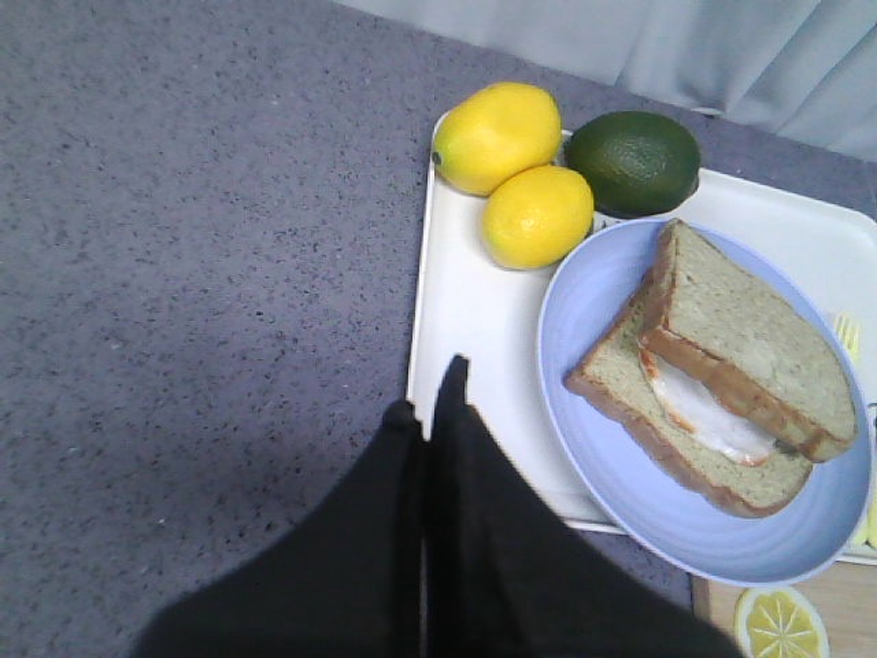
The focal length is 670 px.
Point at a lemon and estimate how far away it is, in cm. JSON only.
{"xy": [503, 130], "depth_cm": 39.9}
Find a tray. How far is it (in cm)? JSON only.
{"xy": [476, 309], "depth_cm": 41.0}
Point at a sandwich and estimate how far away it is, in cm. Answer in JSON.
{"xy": [720, 380], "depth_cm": 35.4}
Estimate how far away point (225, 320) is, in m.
0.363
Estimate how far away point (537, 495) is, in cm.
8.9
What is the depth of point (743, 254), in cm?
45.8
